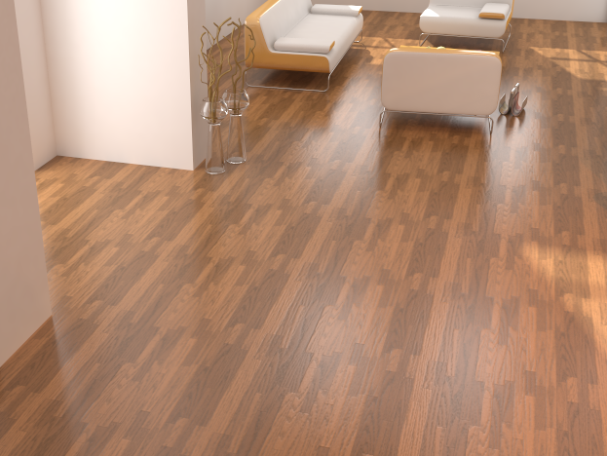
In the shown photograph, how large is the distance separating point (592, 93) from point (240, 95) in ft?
12.1

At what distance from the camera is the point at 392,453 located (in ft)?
11.7

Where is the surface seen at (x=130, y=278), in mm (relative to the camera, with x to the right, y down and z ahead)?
(-978, 283, 4820)

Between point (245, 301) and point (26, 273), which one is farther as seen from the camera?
point (245, 301)

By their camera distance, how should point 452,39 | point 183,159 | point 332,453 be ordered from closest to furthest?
point 332,453
point 183,159
point 452,39

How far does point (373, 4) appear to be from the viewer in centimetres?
1140

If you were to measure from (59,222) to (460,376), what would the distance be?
2765 mm

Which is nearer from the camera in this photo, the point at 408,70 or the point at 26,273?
the point at 26,273

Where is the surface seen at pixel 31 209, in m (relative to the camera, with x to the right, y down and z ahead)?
(-1.32, -0.09, 4.12)

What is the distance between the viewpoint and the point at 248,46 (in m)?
8.06

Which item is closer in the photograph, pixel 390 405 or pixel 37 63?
pixel 390 405

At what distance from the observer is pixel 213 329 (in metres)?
4.36

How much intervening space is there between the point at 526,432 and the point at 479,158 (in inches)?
127

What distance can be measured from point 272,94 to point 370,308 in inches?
152

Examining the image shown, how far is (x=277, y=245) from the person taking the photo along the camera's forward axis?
523 cm

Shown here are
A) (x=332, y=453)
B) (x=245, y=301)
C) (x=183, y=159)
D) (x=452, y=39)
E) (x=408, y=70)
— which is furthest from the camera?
(x=452, y=39)

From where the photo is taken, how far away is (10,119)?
3.83 metres

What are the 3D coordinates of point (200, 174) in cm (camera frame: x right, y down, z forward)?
(-75, -38, 622)

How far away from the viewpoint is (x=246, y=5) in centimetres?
1068

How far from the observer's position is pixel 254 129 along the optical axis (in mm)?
7133

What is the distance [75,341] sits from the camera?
4229mm

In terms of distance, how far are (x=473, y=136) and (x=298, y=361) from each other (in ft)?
11.5

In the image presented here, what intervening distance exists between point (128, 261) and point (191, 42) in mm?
1770
